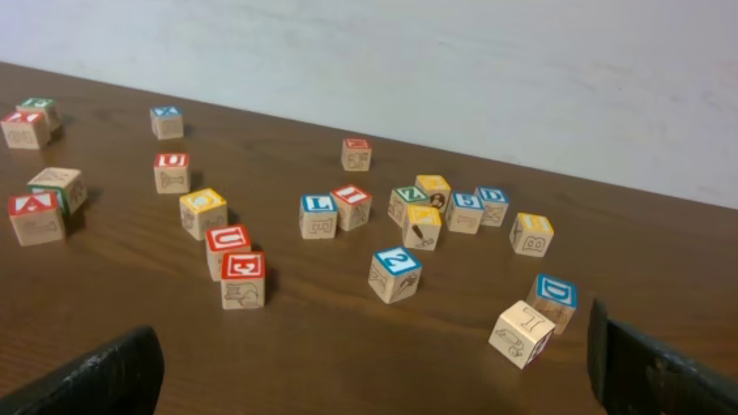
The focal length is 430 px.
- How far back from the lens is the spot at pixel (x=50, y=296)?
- About 29.8 centimetres
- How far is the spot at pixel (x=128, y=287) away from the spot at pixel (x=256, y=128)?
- About 32.0 centimetres
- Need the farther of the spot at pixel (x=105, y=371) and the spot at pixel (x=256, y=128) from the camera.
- The spot at pixel (x=256, y=128)
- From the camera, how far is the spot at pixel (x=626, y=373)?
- About 8.3 centimetres
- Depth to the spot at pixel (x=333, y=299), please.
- About 33.5 centimetres
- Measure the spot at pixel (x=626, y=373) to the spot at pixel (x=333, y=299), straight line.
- About 26.7 centimetres
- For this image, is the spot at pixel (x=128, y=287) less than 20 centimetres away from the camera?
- No
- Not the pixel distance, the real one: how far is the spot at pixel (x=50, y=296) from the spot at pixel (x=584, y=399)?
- About 38.1 centimetres
